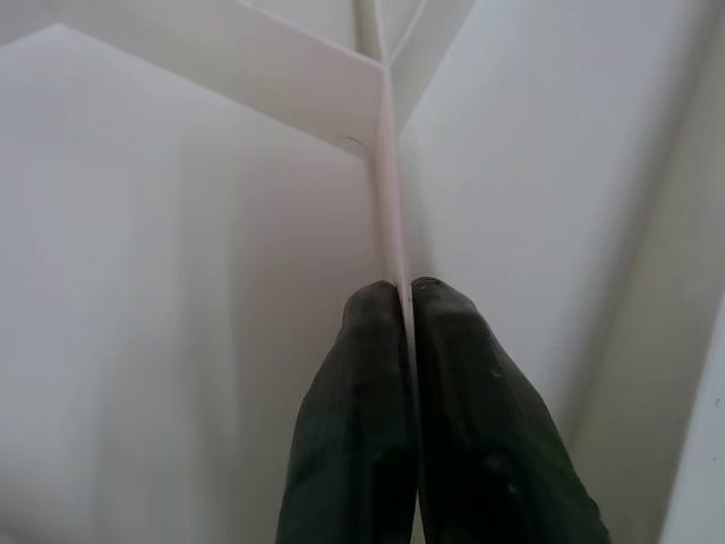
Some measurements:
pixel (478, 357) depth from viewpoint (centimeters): 6.6
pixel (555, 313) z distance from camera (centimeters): 11.1
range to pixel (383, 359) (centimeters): 6.8
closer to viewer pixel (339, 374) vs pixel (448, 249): pixel (339, 374)
